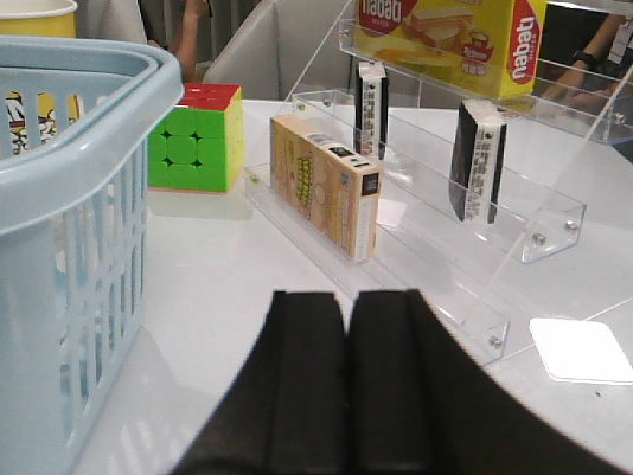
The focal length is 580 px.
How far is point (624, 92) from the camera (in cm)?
38.3
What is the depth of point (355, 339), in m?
0.10
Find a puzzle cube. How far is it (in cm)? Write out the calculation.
Location: (196, 139)
Opposite edges: (195, 191), (199, 84)
Span in the image = sqrt((199 - 195)^2 + (191 - 84)^2) = 107 px
True span ≈ 11.6 cm
Depth = focal length * true span / span in the image = 580 * 11.6 / 107 = 62.9 cm
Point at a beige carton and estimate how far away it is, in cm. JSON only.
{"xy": [323, 184], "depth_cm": 50.1}
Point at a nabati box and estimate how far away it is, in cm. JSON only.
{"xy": [453, 8], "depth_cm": 45.6}
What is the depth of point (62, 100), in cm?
37.2
